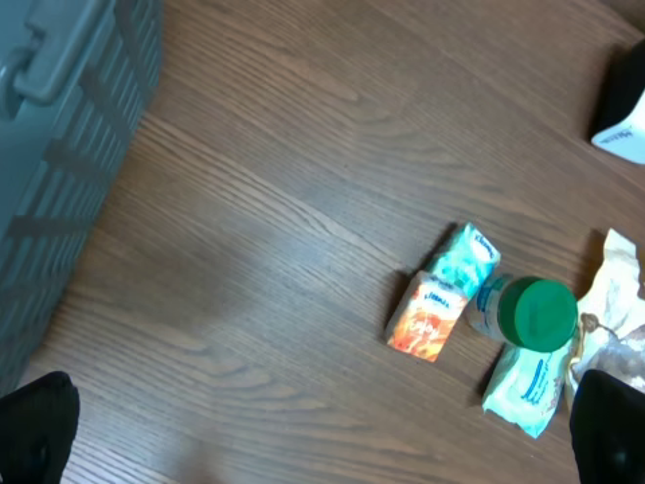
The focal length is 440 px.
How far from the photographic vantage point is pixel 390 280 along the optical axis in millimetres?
443

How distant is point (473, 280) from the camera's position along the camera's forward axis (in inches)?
16.87

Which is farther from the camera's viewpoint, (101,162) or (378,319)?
(378,319)

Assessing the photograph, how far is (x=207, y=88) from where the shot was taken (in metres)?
0.40

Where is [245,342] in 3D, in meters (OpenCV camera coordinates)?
(-0.073, 0.094, 0.409)

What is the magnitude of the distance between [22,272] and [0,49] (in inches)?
9.47

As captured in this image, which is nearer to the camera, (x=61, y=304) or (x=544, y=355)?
(x=61, y=304)

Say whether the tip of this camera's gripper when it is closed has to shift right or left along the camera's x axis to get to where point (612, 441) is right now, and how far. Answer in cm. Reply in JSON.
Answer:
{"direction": "right", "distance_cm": 4.9}

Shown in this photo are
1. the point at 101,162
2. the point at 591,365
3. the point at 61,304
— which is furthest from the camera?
the point at 591,365

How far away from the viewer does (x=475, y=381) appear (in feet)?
1.53

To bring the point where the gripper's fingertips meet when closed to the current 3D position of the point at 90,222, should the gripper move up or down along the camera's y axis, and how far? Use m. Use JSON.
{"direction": "up", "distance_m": 0.049}

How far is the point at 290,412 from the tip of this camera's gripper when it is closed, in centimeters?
35.0

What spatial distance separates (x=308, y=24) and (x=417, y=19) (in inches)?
4.57

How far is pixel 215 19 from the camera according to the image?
0.40m

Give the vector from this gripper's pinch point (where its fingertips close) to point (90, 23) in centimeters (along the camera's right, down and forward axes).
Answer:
(-6.6, -10.0, 3.3)

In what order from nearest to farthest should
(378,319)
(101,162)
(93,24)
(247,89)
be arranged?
(93,24) → (101,162) → (247,89) → (378,319)

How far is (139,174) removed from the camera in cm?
38.7

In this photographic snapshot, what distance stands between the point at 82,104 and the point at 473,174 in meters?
0.38

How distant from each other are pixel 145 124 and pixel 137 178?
4.9 centimetres

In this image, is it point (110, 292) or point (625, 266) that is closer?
point (110, 292)

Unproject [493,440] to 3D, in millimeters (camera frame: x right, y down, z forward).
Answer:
(184, 213, 471)

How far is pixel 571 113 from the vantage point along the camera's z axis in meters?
0.49

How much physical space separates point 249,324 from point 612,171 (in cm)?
44.3

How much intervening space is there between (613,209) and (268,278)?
40.4cm

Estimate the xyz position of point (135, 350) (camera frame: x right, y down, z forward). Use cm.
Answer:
(-16.8, 9.7, 38.6)

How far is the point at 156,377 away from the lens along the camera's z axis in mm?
390

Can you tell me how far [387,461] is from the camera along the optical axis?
17.42 inches
